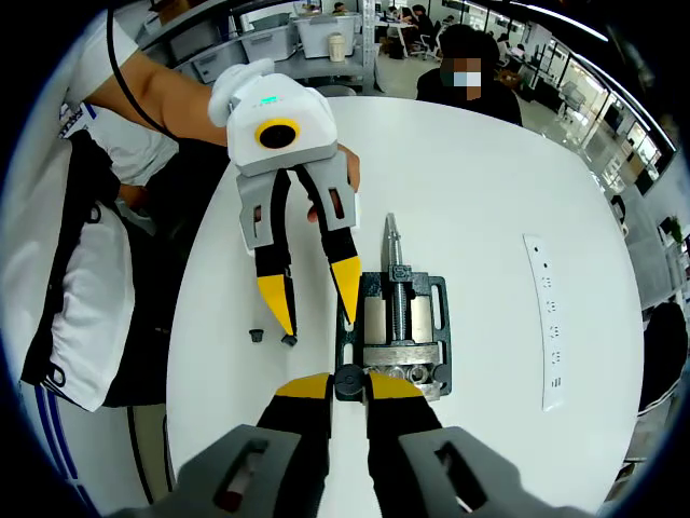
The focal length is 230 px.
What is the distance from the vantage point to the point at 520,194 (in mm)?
350

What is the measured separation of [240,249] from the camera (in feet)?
1.029

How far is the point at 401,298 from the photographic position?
0.240m

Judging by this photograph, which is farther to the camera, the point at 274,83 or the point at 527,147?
the point at 527,147

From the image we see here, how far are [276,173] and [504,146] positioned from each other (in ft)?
1.859

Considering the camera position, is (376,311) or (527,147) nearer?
(376,311)

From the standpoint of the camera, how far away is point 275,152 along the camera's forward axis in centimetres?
13.6

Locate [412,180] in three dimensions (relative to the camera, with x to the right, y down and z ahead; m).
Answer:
(0.108, -0.146, 0.358)

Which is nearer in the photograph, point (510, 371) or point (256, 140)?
point (256, 140)

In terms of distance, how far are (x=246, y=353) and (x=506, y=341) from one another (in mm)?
345

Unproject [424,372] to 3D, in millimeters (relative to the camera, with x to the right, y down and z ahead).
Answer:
(73, 103, 196)

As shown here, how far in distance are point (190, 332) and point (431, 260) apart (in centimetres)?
36.1

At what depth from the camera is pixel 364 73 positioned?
2.437 ft

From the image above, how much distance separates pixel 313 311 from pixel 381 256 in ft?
0.375

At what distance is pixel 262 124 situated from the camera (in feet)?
0.348

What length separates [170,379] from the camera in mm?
232

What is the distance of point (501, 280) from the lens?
0.281 meters
